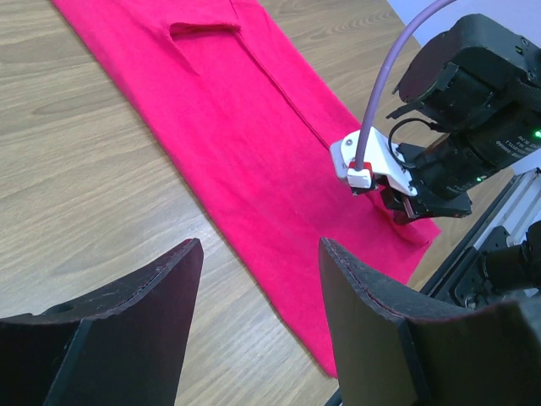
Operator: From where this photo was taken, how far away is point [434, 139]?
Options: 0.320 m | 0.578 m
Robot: 0.578 m
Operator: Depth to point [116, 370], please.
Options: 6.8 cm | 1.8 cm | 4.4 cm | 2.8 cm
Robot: 6.8 cm
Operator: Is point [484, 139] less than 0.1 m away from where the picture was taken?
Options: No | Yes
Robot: No
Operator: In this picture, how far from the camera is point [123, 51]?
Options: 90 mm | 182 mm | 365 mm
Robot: 365 mm
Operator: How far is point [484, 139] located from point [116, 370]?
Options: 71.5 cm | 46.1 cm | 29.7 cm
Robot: 29.7 cm
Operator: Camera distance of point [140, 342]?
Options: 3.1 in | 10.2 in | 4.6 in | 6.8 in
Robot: 3.1 in
